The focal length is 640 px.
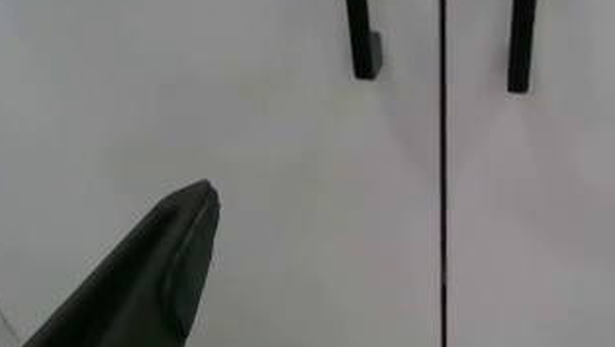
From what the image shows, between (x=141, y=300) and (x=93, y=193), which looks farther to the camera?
(x=93, y=193)

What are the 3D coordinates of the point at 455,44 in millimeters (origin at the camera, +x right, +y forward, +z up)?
(77, 329, 67)

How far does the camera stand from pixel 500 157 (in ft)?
1.180

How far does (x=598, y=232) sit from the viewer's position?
1.214ft

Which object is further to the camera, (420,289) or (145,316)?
(420,289)

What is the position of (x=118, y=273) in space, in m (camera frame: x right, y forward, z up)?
(-0.027, 0.099, -0.015)

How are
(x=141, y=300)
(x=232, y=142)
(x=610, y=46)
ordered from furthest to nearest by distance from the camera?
(x=232, y=142) > (x=610, y=46) > (x=141, y=300)

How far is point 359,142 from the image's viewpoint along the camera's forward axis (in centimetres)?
38.3

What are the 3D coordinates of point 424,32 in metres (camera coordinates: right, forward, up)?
(0.061, 0.331, 0.073)

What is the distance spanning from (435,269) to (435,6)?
185 millimetres

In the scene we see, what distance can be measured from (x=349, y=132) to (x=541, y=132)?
0.366ft

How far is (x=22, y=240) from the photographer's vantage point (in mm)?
537

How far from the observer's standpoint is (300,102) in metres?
0.380

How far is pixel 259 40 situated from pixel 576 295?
10.26 inches

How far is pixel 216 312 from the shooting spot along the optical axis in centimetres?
52.4

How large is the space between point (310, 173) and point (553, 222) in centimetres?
15.5

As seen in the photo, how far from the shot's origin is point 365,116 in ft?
1.219

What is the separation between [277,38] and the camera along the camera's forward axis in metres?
0.359

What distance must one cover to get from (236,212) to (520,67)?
224mm

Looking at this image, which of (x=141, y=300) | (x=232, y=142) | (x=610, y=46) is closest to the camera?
(x=141, y=300)

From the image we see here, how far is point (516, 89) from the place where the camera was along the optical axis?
12.32 inches

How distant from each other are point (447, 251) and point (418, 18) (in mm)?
162

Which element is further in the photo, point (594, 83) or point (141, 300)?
point (594, 83)
